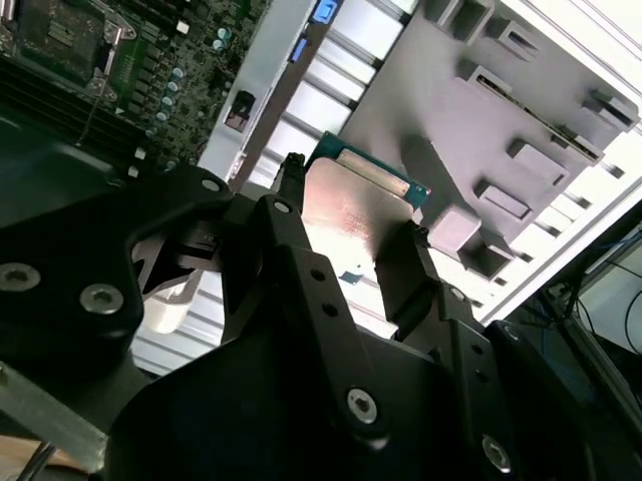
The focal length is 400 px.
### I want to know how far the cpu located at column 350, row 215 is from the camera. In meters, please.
0.147

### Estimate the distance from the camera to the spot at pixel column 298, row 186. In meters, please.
0.130

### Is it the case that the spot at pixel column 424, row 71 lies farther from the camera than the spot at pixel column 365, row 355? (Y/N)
Y

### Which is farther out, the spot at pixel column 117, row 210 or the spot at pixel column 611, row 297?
spot at pixel column 611, row 297

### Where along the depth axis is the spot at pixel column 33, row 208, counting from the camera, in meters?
0.288

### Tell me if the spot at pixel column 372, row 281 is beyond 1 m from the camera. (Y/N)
N

